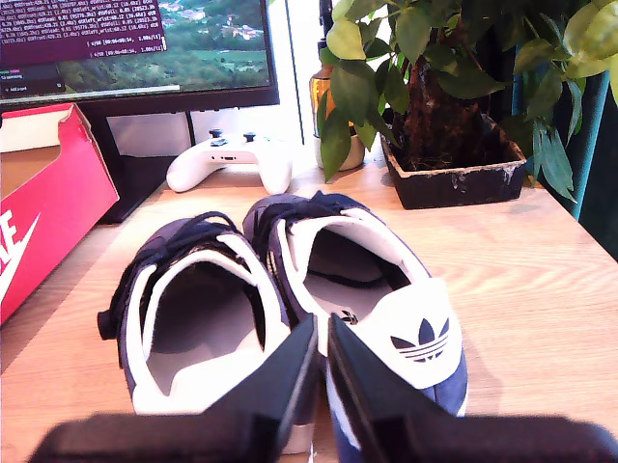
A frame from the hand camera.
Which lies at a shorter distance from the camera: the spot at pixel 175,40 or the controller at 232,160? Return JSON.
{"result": "spot at pixel 175,40"}
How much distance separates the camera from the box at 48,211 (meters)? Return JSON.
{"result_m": 0.381}
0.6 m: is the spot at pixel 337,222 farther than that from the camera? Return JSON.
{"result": false}
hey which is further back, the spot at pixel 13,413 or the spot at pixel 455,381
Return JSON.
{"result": "spot at pixel 13,413"}
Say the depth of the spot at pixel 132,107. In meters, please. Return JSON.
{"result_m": 0.453}
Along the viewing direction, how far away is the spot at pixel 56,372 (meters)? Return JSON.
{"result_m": 0.302}
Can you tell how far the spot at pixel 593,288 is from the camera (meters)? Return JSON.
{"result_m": 0.319}
